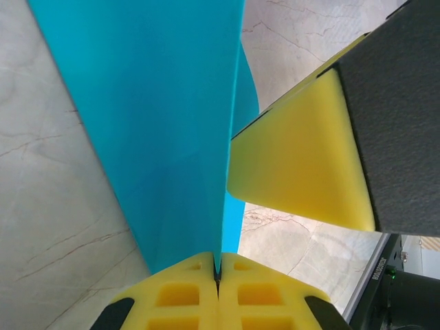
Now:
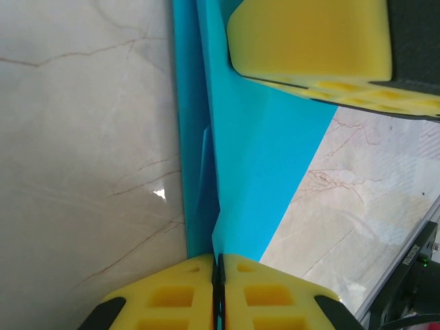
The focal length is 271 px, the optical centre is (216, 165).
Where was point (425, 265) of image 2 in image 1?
[393, 276]
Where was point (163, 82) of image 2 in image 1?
[62, 170]
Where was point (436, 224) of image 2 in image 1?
[398, 234]
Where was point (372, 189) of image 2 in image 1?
hidden
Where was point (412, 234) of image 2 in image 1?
[377, 248]
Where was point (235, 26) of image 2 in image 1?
moved
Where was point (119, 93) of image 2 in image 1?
[17, 189]
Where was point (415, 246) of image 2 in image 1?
[382, 259]
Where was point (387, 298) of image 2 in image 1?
[361, 318]
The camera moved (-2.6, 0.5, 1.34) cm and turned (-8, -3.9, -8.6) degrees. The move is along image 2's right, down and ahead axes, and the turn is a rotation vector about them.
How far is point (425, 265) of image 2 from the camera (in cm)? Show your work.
Same point in image 1: (393, 276)
Lens distortion: small
Without the rotation = (393, 276) rotated by (8, 3.9, 8.6) degrees = (394, 264)
Disparity in x = 394 − 425 = -31 px
Pixels from centre = 394 − 216 = 178 px
Depth = (focal length × move right − pixels from centre × move ahead) ÷ disparity = (271 × (-2.6) − 178 × 1.34) ÷ (-31) = (-704.6 − 238.52) ÷ (-31) = -943.12 ÷ (-31) = 30.4 cm
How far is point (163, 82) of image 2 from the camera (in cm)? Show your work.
Same point in image 1: (62, 170)
Lens distortion: small
Without the rotation = (62, 170) rotated by (8, 3.9, 8.6) degrees = (87, 111)
Disparity in x = 87 − 163 = -76 px
Pixels from centre = 87 − 216 = -129 px
Depth = (focal length × move right − pixels from centre × move ahead) ÷ disparity = (271 × (-2.6) − (-129) × 1.34) ÷ (-76) = (-704.6 − (-172.86)) ÷ (-76) = -531.74 ÷ (-76) = 7.0 cm
